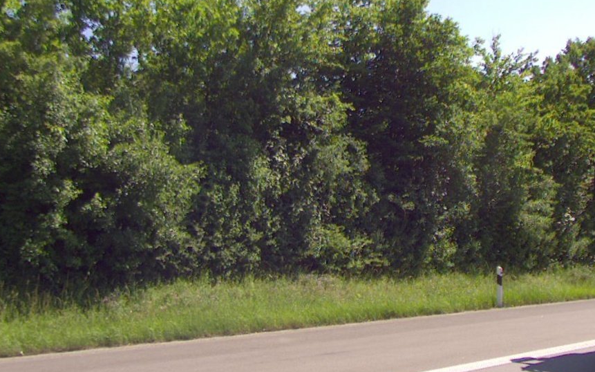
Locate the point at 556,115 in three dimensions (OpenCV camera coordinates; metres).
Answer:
(10.30, -2.68, 28.16)

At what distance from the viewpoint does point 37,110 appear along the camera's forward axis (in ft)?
43.7

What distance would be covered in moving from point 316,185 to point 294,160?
3224mm

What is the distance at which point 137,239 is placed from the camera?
13.8 meters

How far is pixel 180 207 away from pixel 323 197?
5.32 meters

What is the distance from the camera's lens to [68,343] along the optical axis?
392 inches

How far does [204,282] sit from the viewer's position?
15.6 metres

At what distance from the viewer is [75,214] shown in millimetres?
13353

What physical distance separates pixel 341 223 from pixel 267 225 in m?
3.36

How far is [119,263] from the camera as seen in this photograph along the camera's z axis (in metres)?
14.0

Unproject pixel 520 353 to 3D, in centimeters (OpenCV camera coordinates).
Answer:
(312, 227, 963)

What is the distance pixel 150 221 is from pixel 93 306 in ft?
7.97

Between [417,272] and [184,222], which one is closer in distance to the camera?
[184,222]

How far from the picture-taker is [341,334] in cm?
1172

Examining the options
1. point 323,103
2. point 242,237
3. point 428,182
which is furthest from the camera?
point 428,182

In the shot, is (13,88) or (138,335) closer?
(138,335)

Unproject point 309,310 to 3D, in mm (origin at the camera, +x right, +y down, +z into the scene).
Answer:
(236, 2415, 13749)

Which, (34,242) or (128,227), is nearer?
(34,242)

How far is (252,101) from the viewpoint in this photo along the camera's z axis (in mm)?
17739

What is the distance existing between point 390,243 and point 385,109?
4.09 meters

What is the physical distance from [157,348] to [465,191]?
16.8m

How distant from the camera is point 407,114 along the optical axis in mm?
24181

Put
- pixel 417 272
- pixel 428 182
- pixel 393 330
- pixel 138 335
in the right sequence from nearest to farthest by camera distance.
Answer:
pixel 138 335 → pixel 393 330 → pixel 417 272 → pixel 428 182
